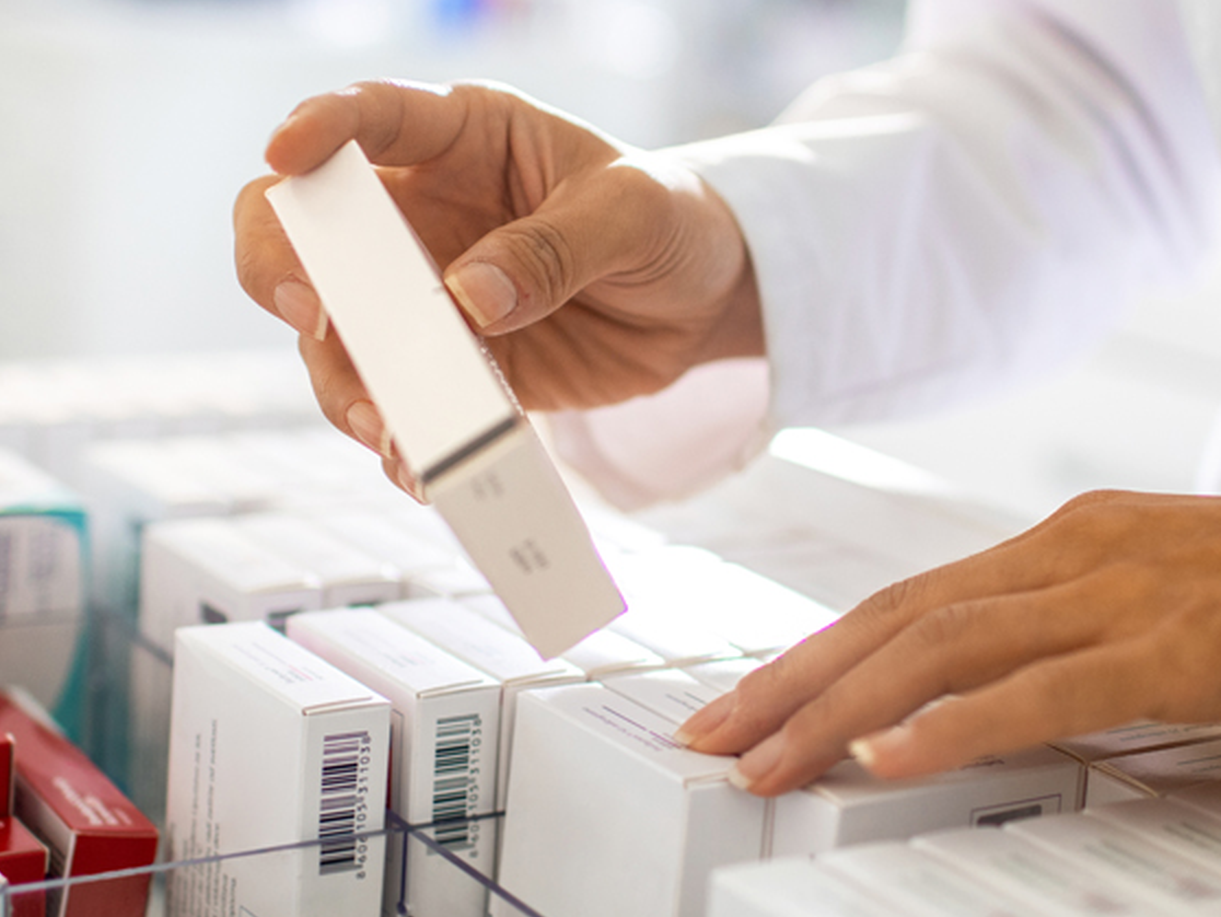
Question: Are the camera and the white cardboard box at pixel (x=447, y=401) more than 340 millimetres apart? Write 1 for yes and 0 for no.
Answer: 1

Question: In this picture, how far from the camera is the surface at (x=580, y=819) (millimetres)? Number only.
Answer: 561

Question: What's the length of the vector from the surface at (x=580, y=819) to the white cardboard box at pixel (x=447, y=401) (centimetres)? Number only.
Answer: 9.8

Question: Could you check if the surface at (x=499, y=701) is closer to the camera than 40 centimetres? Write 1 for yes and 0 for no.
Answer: 0

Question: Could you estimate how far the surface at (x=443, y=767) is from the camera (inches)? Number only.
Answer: 23.0

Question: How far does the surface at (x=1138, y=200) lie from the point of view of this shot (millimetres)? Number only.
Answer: 846

